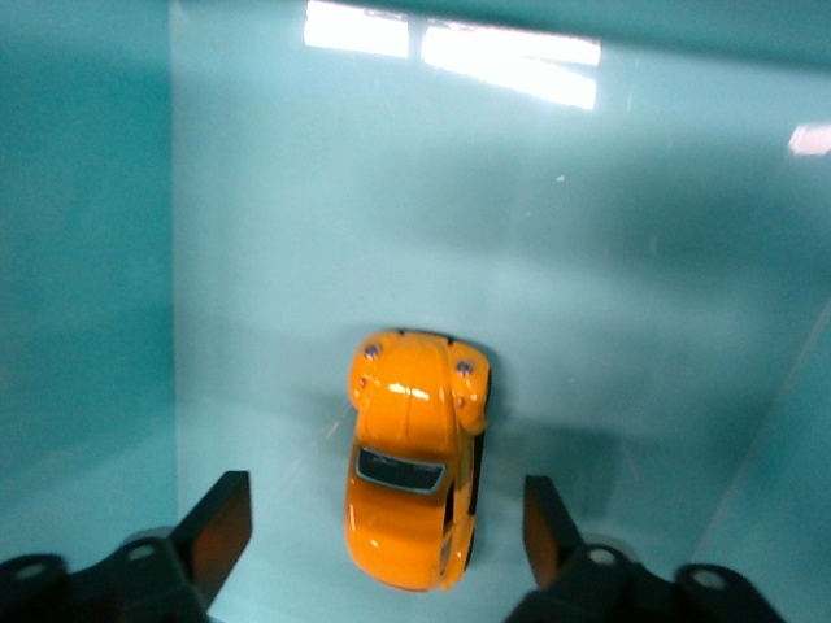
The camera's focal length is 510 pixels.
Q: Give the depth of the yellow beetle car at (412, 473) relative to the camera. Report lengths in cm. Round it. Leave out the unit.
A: 16
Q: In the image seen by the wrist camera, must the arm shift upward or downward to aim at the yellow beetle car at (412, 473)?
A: up
